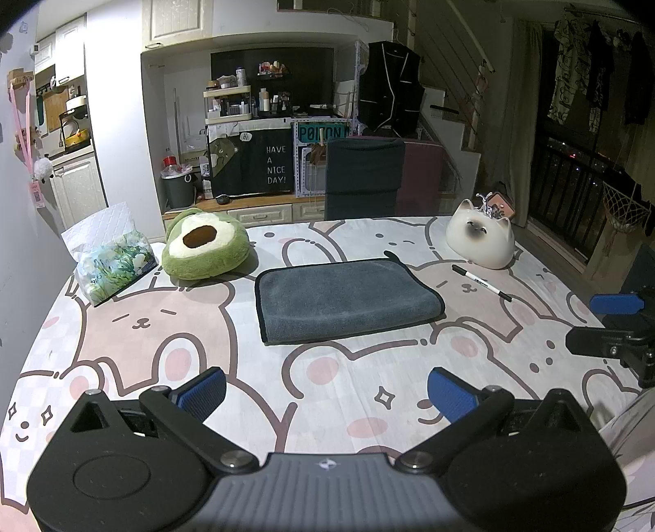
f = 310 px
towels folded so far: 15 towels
Tell me the distance from the camera to the white cat-shaped holder at x=481, y=237. [cm]
61.1 centimetres

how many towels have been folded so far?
15 towels

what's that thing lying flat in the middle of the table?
it's a dark grey cloth with black edging.

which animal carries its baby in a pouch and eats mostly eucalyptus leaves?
a koala

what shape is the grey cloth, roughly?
roughly rectangular

Which is farther from the spot the photo was taken from, the dark chair at x=362, y=180 or the black marker at x=481, y=282?
The dark chair

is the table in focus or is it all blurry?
the table looks sharp and in focus.

